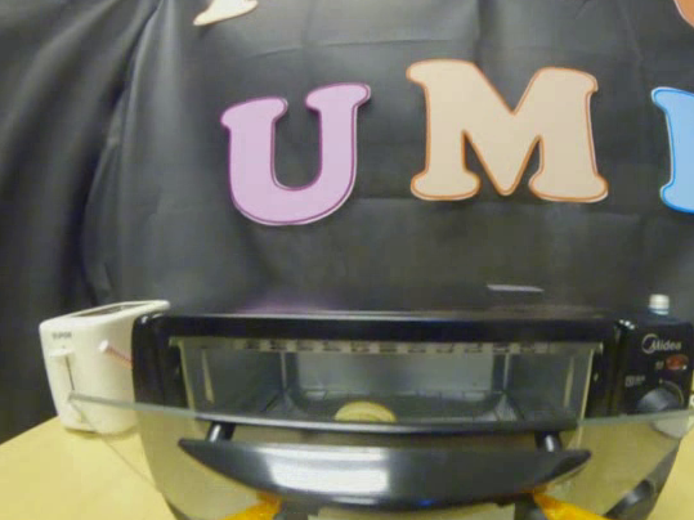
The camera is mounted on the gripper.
Prompt: How far off is the point at column 247, row 363 from the white toaster at column 92, row 359 in inches? Reply in plain English.
Response: ~9.3 inches

Prompt: Which is further off, the white toaster at column 92, row 359 or the point at column 419, row 143? Reply in plain English.
Response: the point at column 419, row 143

Prompt: Tell me the distance between the camera and the point at column 493, row 161. Answer in inches. Reply in plain English.
Response: About 27.0 inches.

